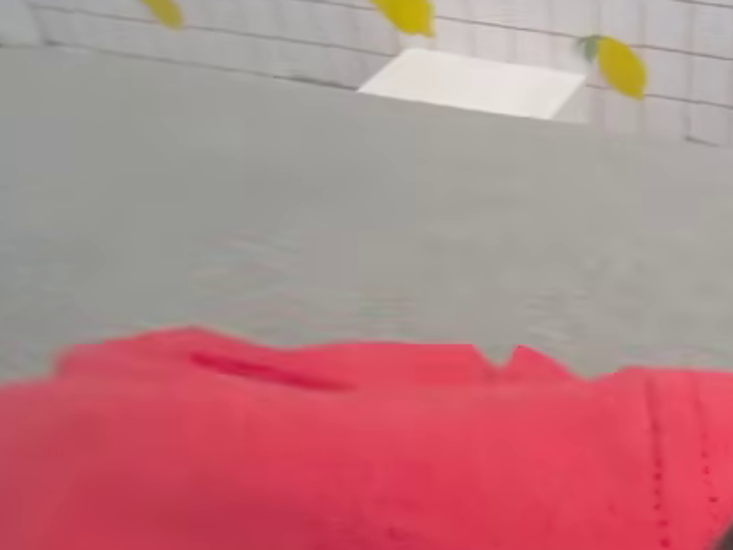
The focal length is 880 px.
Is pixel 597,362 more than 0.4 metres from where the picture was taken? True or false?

false

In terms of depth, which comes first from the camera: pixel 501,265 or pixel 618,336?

pixel 618,336

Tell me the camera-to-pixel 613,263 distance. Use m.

around 0.326 metres

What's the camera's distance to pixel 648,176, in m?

around 0.378 metres

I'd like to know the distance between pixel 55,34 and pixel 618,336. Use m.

around 1.222 metres

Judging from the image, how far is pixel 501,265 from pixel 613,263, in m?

around 0.042 metres

